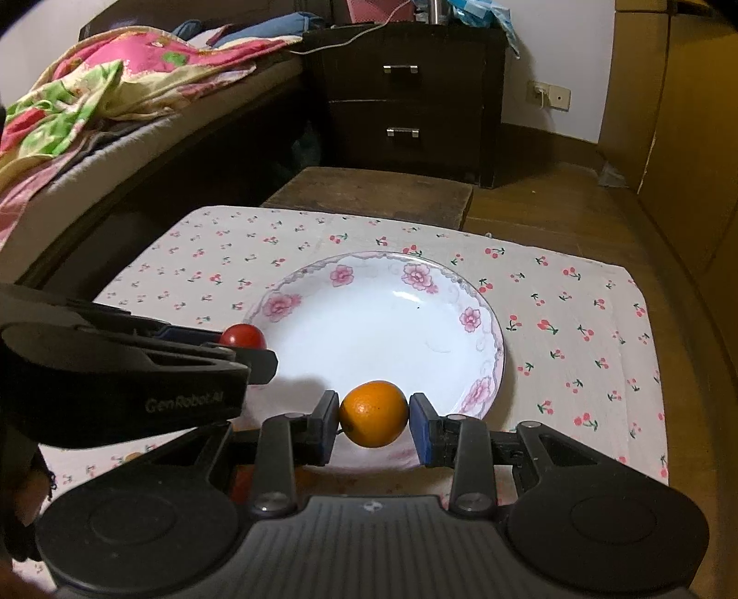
Q1. What's the camera-distance offset of point column 440, row 38 beyond point column 577, row 463, in inches? Digits only.
A1. 23.1

Q2. Determine whether point column 461, row 312 or point column 134, row 91 is closer to the camera.
A2. point column 461, row 312

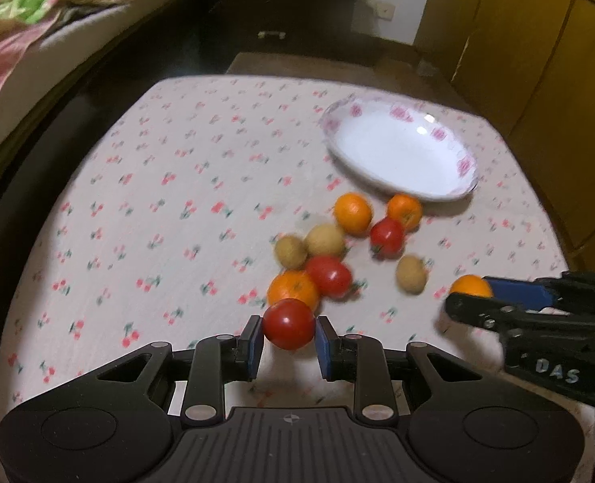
Q3. What's the camera-distance offset of point column 331, row 304 beyond point column 157, row 387, in inches? Digits only.
A3. 5.7

Q4. Determine whether point column 149, row 253 or point column 113, row 357 is closer to the camera.
A4. point column 113, row 357

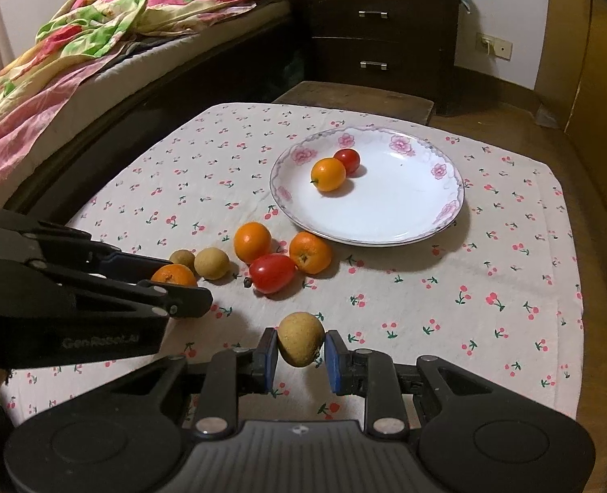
Q5. What's the camera-distance offset of point column 283, row 170 beyond point column 429, row 372, in inches? Digits only.
A5. 8.7

Q6. Determine whether point column 342, row 207 or point column 120, row 201 is closer to the camera.
A6. point column 342, row 207

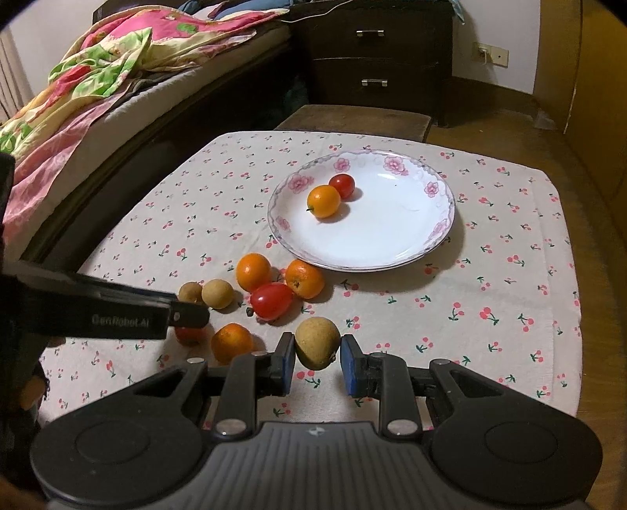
Q7. Determine whether point column 165, row 195 or point column 216, row 72 is closer to the camera.
A7. point column 165, row 195

